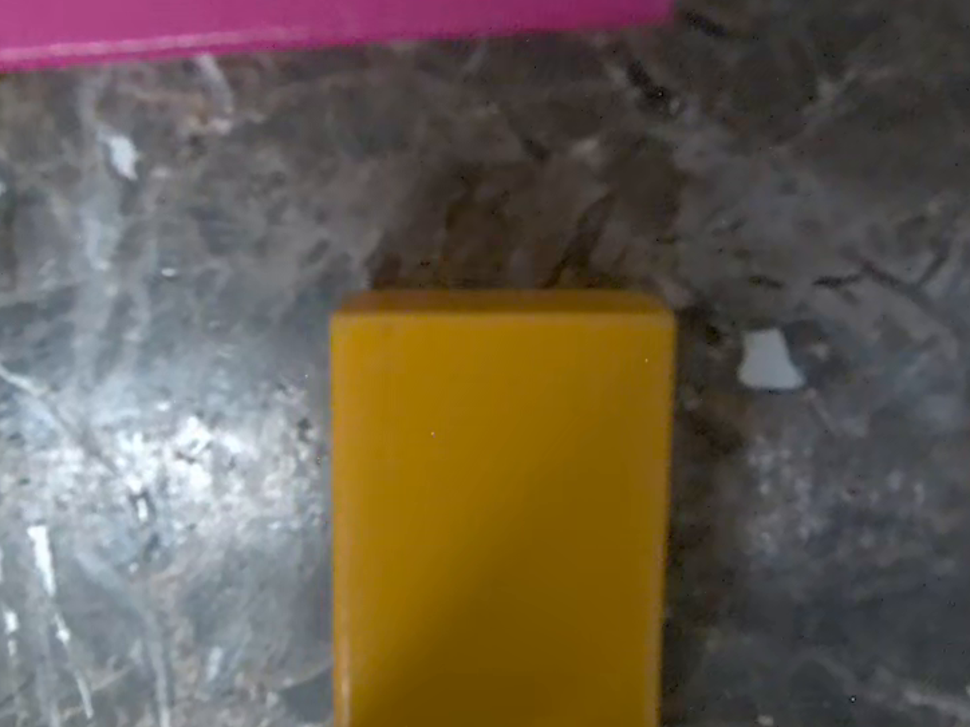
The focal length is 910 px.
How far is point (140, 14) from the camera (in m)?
0.071
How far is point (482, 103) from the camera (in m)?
0.086
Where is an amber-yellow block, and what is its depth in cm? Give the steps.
Pixel: (496, 396)
Endpoints: (335, 683), (658, 683)
Apparent span = 658 - 335 = 323 px
Actual span: about 2.7 cm
Distance from the camera = focal length * actual span / apparent span = 910 * 2.7 / 323 = 7.6 cm
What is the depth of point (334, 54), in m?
0.085
